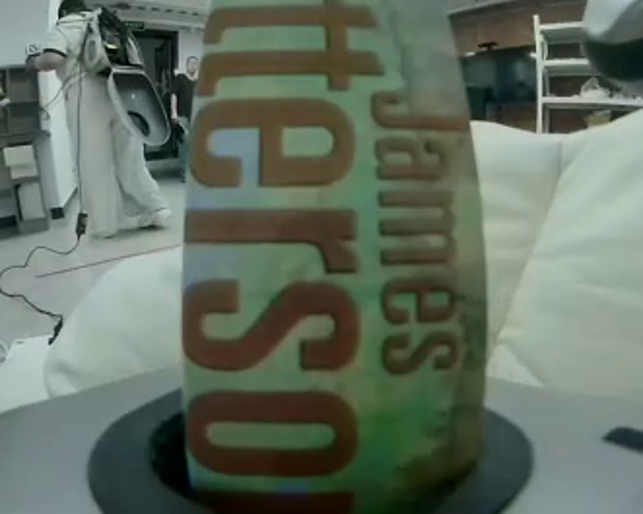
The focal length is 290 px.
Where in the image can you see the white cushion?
(638,239)

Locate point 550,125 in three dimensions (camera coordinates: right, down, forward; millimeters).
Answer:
(3037, -1615, 3050)

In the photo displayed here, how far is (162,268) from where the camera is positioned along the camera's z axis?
1.069 feet

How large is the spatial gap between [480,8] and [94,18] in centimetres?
478.8

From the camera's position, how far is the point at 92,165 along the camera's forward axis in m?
1.32

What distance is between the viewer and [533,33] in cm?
275.0

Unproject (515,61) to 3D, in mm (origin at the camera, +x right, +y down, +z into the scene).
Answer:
(2567, -2431, 2886)

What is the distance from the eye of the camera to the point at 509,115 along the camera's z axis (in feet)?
10.84

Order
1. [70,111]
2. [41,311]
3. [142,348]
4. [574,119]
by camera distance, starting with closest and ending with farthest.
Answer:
[142,348] → [41,311] → [70,111] → [574,119]

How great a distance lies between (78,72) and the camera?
1075 millimetres

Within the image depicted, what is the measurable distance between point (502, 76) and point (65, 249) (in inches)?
189.94

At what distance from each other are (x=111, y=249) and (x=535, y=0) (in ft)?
17.52

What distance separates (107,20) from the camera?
103.2cm

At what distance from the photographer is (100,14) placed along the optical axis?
0.99m

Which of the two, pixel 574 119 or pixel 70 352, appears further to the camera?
pixel 574 119

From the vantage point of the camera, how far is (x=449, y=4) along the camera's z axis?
3.32 metres

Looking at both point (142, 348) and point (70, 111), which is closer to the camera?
point (142, 348)

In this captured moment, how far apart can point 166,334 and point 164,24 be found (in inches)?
219.13
